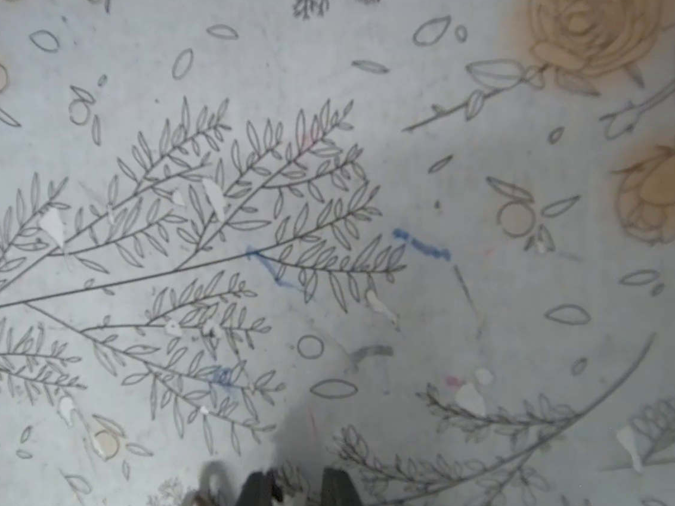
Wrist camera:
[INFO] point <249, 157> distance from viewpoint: 9.8 cm
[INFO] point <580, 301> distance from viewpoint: 9.6 cm
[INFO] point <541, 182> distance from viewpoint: 9.6 cm
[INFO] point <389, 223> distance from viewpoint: 9.7 cm
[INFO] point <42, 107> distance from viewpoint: 9.9 cm
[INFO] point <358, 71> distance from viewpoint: 9.6 cm
